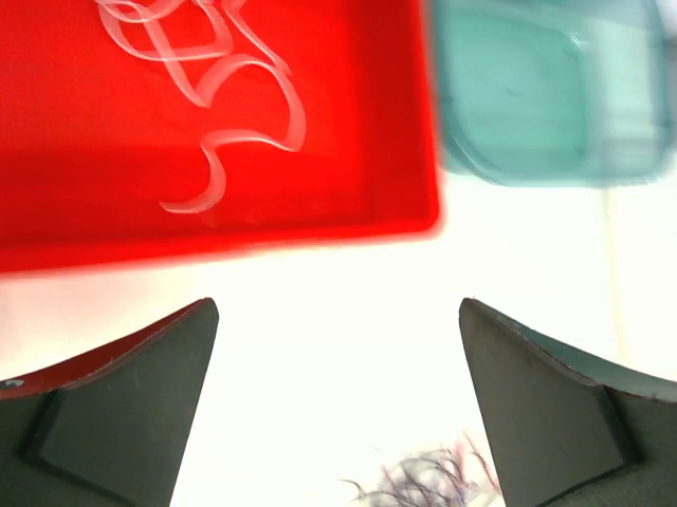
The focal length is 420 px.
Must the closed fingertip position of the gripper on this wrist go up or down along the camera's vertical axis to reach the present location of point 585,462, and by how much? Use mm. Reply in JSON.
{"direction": "down", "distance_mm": 18}

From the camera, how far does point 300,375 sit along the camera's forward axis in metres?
0.371

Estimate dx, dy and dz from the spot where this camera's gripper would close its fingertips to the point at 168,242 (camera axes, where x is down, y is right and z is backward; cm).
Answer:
(-3.1, -9.6, -10.7)

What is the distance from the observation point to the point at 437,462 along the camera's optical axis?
0.433 metres

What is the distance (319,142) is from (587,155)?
39.5 centimetres

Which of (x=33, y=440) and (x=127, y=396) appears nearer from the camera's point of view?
(x=33, y=440)

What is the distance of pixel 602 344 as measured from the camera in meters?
0.544

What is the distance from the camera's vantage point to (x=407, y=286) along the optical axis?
41.7 centimetres

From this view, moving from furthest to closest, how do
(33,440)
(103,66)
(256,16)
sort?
1. (256,16)
2. (103,66)
3. (33,440)

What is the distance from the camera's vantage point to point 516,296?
0.478 metres

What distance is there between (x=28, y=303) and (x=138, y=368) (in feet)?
0.849

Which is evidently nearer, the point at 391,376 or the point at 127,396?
the point at 127,396

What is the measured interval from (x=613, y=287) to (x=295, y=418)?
18.95 inches

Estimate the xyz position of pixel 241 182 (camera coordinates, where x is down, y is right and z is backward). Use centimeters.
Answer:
(-7.0, -7.0, -34.4)

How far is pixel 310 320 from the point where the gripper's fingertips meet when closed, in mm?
228

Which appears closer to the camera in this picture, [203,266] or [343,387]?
[203,266]

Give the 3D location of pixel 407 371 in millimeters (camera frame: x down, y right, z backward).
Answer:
(109, 85, -417)

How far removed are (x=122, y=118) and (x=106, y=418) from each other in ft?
0.953

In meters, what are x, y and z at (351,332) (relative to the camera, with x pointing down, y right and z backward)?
(0.065, 0.025, -0.391)

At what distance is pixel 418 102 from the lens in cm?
34.7

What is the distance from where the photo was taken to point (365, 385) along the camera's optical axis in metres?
0.398

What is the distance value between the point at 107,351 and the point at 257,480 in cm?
31.1

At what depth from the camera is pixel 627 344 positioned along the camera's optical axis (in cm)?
56.2

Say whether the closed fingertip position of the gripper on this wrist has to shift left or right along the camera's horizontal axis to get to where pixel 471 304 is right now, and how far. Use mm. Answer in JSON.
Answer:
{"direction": "right", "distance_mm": 50}

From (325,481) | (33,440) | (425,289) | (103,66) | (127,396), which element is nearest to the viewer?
(33,440)

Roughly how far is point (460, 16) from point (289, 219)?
1.035 feet

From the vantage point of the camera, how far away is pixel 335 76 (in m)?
0.380
